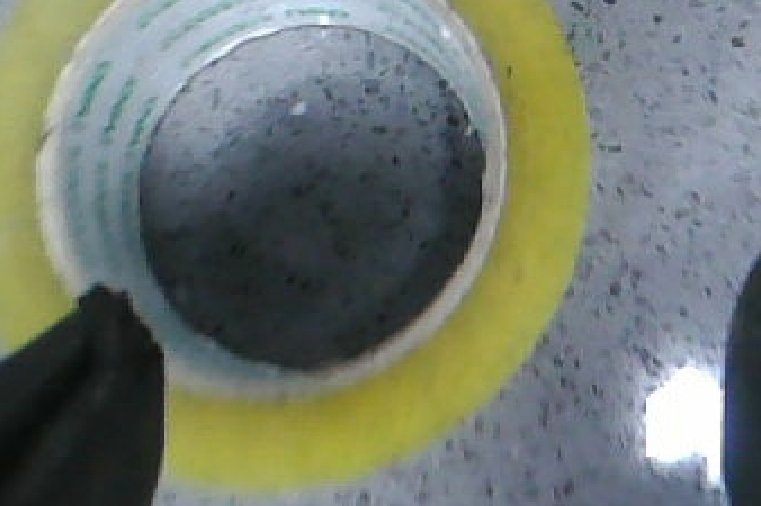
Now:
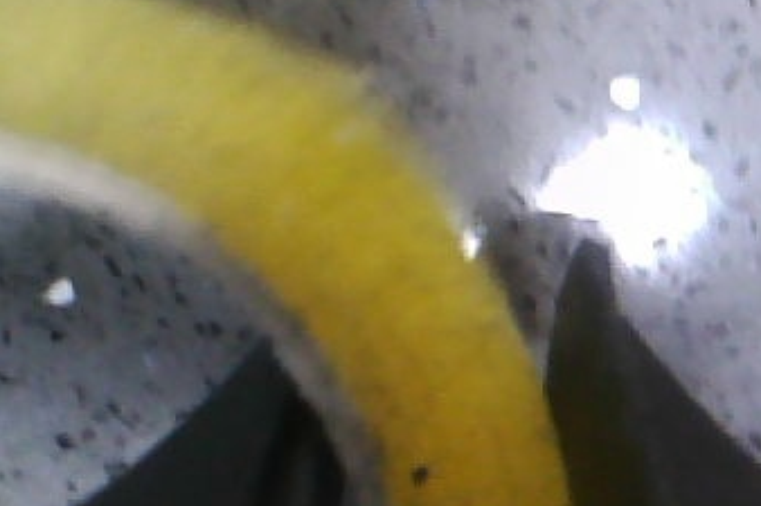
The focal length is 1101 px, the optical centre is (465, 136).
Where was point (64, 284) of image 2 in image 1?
[298, 104]
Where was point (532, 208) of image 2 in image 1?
hidden
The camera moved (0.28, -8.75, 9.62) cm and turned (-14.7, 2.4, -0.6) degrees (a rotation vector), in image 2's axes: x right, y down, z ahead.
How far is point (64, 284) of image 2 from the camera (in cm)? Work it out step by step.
Match in image 1: (298, 104)
Lens distortion: small
Without the rotation = (298, 104) rotated by (14.7, -2.4, 0.6) degrees = (244, -191)
Shift in y = -191 - 284 = -475 px
Pixels from centre = -191 - 136 = -327 px
Depth = (focal length * move down - pixels from centre * move ahead) / shift = (1101 * (-8.75) - (-327) * 9.62) / (-475) = (-9633.75 - (-3145.74)) / (-475) = -6488.01 / (-475) = 13.7 cm
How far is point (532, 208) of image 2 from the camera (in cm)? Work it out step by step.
Match in image 1: hidden, so can't triangulate
Depth: about 13.8 cm
